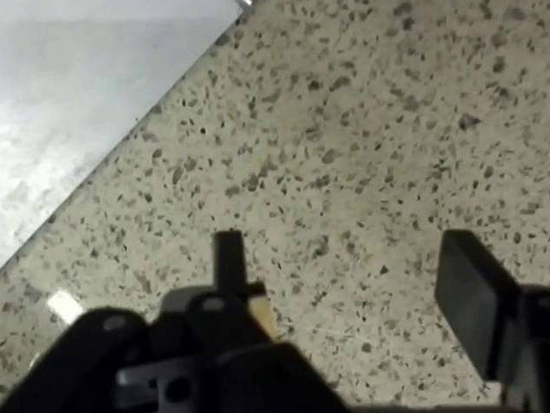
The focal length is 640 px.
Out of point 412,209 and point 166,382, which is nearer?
point 166,382

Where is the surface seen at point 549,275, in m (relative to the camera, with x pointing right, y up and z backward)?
(0.118, -0.030, -0.285)

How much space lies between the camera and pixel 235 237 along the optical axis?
0.518 ft

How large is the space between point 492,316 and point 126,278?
0.554 feet

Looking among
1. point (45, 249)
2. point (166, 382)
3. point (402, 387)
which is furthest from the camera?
point (402, 387)

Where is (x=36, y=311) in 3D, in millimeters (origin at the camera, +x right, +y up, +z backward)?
(-101, -44, -264)

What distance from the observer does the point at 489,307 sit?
0.138 metres

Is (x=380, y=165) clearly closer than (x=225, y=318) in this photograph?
No

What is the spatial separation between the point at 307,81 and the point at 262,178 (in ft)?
0.145

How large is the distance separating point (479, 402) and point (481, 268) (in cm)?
16.5

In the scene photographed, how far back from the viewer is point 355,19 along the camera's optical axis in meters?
0.266

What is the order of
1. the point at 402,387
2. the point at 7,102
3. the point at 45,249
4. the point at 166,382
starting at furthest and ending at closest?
the point at 7,102 → the point at 402,387 → the point at 45,249 → the point at 166,382

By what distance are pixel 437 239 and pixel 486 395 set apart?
0.073m

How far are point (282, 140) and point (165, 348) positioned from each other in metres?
0.161

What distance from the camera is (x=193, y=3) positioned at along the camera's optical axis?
410 millimetres

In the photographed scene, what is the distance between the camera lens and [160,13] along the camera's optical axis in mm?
408

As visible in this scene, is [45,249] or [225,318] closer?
[225,318]

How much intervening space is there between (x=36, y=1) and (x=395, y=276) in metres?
0.288

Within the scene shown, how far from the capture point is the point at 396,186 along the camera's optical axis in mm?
274

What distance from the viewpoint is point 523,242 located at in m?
0.282

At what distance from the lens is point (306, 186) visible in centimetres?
27.1

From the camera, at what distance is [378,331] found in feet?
0.917

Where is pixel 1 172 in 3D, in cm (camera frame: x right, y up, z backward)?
(-18.0, 2.3, -40.8)
